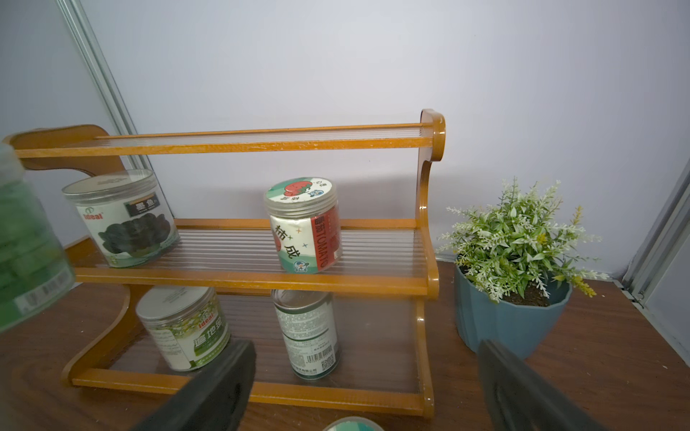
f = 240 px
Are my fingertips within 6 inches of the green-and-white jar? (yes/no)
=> no
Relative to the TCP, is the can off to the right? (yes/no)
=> no
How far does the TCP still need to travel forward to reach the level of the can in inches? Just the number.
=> 5.3
